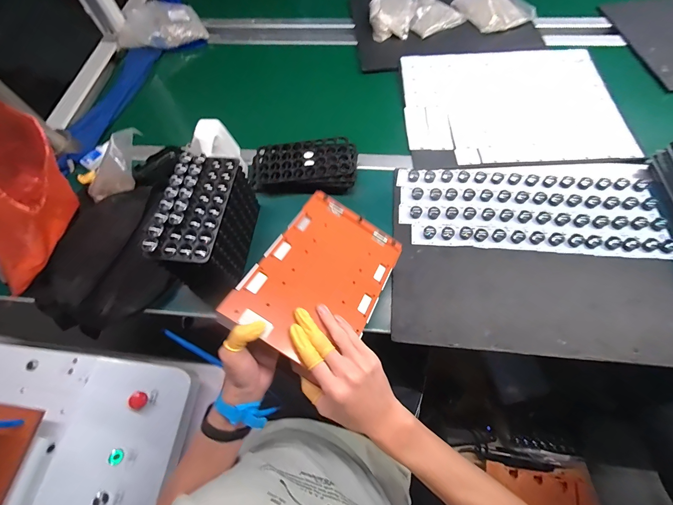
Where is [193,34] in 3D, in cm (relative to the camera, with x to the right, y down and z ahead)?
(-41.0, -62.5, 87.7)

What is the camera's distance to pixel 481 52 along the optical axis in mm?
791

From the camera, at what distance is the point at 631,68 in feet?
2.464

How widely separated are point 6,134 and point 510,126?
3.181 ft

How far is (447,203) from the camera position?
1.999 feet

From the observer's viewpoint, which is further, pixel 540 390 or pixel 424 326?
pixel 540 390

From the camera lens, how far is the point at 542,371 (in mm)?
904

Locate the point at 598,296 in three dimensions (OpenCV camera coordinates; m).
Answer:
(0.442, 0.074, 0.514)

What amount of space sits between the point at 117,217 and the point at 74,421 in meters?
0.357

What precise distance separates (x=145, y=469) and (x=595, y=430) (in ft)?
3.556

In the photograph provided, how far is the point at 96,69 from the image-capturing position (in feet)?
2.846

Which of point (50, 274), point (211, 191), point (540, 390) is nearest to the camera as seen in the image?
point (211, 191)

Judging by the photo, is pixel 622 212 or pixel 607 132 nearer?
pixel 622 212

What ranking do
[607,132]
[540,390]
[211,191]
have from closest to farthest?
[211,191] < [607,132] < [540,390]

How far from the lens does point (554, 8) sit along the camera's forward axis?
987mm

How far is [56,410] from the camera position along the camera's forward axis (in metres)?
0.505

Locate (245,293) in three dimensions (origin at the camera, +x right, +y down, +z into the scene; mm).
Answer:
(-111, 51, 374)

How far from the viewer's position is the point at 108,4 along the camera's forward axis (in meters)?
0.925

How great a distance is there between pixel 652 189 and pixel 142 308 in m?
0.991

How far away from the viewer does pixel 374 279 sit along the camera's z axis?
0.447 m

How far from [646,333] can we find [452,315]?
29.7cm

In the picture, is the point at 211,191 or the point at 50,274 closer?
the point at 211,191

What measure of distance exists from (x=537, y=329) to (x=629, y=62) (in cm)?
75.6
